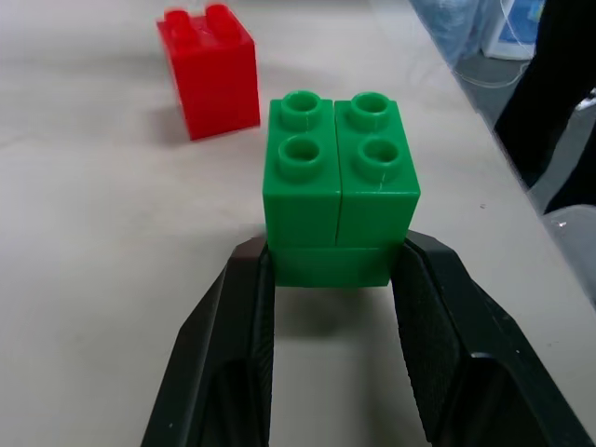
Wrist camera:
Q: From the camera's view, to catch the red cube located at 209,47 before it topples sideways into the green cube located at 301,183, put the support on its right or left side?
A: right
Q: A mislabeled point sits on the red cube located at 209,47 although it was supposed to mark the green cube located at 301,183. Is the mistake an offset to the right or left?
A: left
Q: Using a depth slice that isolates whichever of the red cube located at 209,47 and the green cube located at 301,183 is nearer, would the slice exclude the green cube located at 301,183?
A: no
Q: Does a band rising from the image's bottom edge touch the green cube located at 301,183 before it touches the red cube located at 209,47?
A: yes
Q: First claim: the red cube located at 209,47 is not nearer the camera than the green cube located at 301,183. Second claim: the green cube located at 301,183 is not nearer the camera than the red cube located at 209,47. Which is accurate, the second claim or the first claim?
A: the first claim
